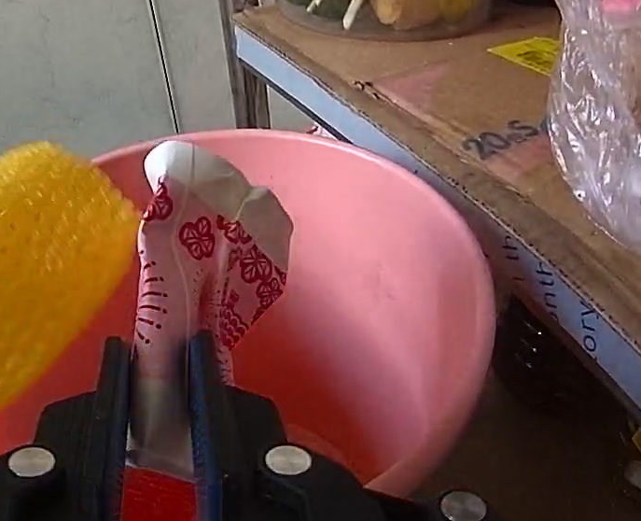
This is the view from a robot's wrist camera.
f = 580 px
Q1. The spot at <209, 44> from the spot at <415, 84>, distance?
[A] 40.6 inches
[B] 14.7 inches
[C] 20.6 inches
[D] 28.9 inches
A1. [D]

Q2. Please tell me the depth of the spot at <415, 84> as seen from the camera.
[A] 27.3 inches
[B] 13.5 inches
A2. [B]

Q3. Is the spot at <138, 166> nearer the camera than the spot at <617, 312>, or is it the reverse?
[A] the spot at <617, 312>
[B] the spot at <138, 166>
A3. [A]

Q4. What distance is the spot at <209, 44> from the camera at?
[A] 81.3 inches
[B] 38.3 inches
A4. [B]

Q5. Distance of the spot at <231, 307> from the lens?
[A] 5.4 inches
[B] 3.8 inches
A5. [A]

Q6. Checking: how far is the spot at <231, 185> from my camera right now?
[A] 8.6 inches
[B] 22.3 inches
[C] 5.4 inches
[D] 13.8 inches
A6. [C]

